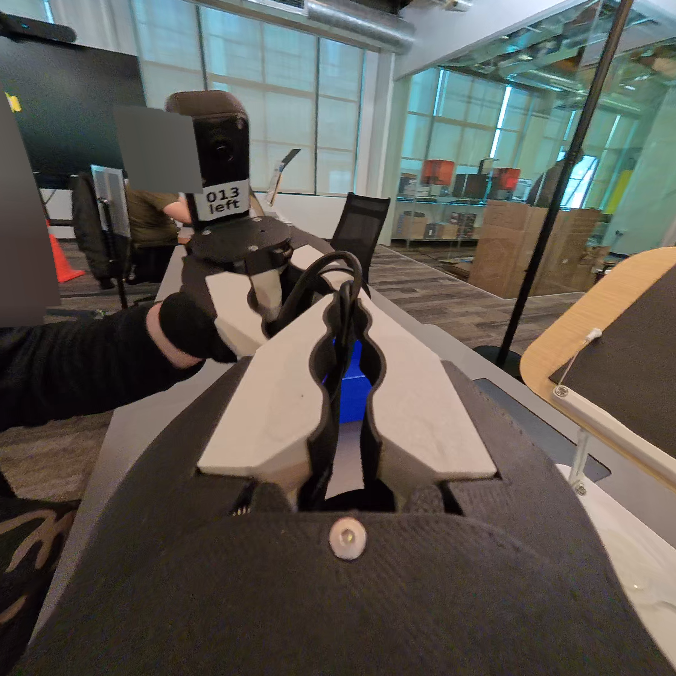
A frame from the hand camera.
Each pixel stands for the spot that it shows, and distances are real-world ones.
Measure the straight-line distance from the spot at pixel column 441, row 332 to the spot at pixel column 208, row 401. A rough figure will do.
approx 0.8 m

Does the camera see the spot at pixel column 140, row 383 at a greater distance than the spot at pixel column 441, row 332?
Nope.

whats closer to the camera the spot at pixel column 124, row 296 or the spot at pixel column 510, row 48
The spot at pixel column 124, row 296.

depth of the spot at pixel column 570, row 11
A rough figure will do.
2.8 m, roughly.

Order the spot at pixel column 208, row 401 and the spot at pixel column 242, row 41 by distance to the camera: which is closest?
The nearer one is the spot at pixel column 208, row 401.

